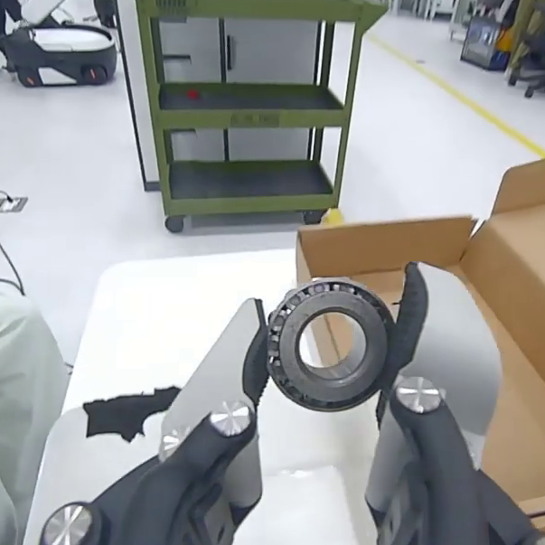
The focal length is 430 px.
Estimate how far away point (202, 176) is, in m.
1.654
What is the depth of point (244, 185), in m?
1.616
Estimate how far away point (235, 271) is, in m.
0.510
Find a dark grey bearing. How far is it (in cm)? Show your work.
Pixel: (342, 387)
Edges: (314, 410), (340, 278)
Apparent size = √((340 - 314)² + (410 - 278)²) = 135 px
Physical size ≈ 3.8 cm
Depth = focal length · physical size / apparent size = 430 · 3.8 / 135 = 12.1 cm
